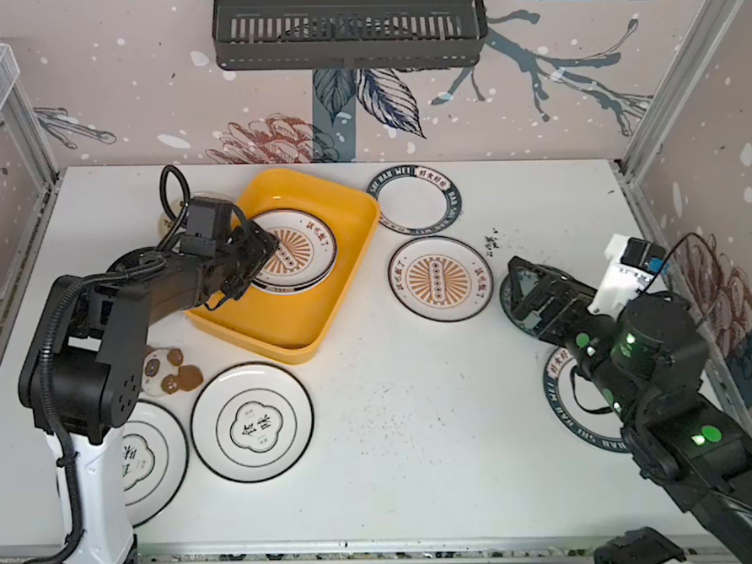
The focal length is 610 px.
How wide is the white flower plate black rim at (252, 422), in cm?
17.2
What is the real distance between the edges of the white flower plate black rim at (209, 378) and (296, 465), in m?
0.181
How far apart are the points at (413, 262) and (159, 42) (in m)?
0.582
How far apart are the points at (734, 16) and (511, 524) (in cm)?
85.1
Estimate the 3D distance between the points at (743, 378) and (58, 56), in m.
1.246
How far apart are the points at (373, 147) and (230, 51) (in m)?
0.421
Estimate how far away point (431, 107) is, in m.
1.175
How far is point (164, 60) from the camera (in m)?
1.078
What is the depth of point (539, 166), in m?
1.229
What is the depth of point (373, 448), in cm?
87.1
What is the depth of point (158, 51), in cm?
107.0
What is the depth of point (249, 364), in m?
0.939
